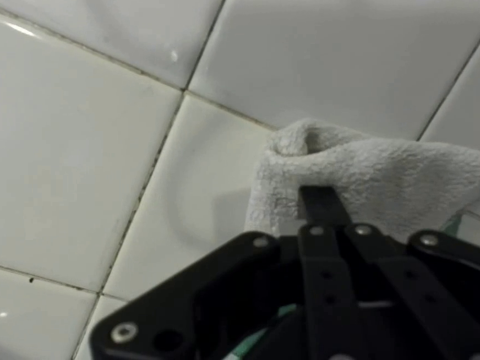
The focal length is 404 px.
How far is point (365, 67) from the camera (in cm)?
17.8
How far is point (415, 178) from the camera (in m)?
0.17
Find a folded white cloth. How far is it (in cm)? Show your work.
Location: (388, 177)
Endpoints: (254, 172), (474, 204)
Apparent span = √((474 - 254)² + (204 - 172)²) = 222 px
Actual span ≈ 10.1 cm
Distance from the camera = focal length × actual span / apparent span = 404 × 10.1 / 222 = 18.4 cm
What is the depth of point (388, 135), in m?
0.19
